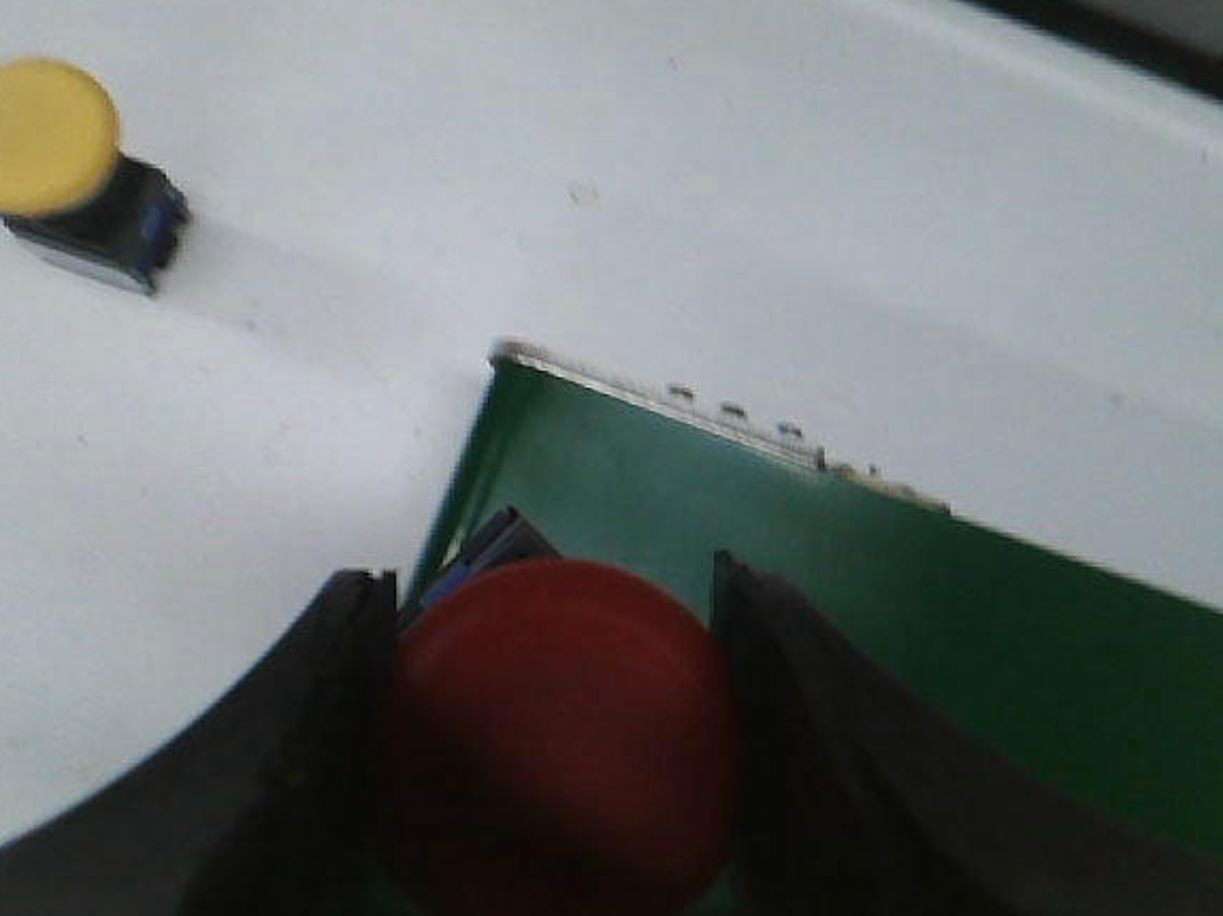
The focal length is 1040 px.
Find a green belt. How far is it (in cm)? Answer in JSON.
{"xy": [866, 623], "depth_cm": 24.0}
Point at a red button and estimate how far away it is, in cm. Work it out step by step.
Pixel: (561, 757)
Edge pixels: (388, 676), (725, 858)
Span in the image = sqrt((725 - 388)^2 + (858 - 676)^2) = 383 px
Real span ≈ 3.8 cm
Distance from the camera = focal length * real span / span in the image = 1040 * 3.8 / 383 = 10.3 cm
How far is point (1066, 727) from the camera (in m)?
0.24
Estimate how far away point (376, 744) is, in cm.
10.8
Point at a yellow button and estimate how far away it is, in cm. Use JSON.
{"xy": [54, 162], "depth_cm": 23.4}
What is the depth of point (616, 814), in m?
0.10
